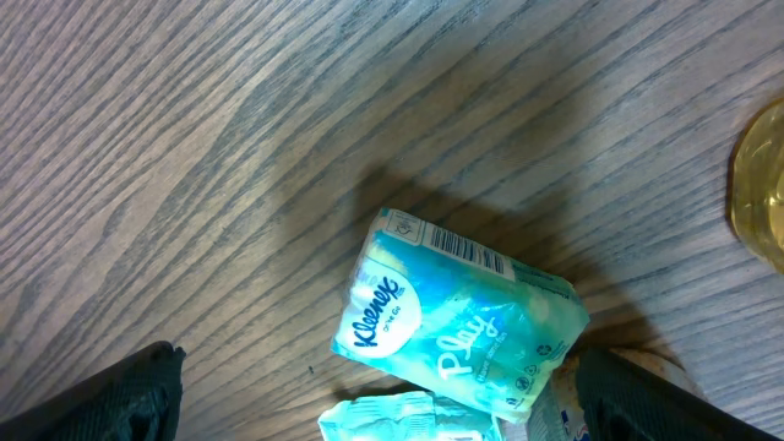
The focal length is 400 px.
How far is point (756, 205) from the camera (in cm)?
11.6
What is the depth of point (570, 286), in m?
0.139
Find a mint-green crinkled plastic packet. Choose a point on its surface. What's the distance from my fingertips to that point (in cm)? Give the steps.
Where the fingertips would meet: pixel (387, 364), depth ≈ 9.5 cm
Mint-green crinkled plastic packet: pixel (461, 320), depth ≈ 12.7 cm
Ahead = object depth - fingertip depth = 12.7 - 9.5 = 3.2 cm
Right of the fingertips ≈ 2.3 cm
Down from the fingertips ≈ -0.2 cm
Straight-line distance = sqrt(ahead^2 + right^2 + down^2) = sqrt(3.2^2 + 2.3^2 + (-0.2)^2) = 3.9 cm
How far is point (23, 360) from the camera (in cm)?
21.3
